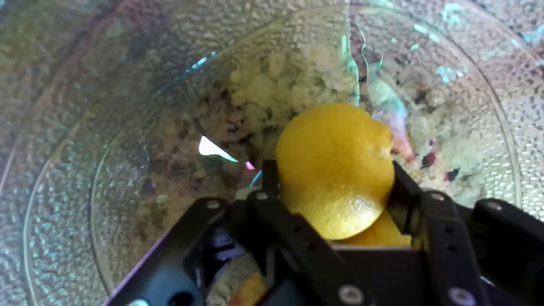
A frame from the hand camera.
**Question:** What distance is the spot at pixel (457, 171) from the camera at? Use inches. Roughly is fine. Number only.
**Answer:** 8

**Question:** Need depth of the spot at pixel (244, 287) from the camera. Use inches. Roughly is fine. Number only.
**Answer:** 6

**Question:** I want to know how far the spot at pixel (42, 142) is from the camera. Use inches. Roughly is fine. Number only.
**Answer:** 7

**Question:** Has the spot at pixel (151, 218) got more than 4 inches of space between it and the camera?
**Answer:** yes

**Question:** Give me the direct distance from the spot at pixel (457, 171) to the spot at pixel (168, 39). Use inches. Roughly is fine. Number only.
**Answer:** 8

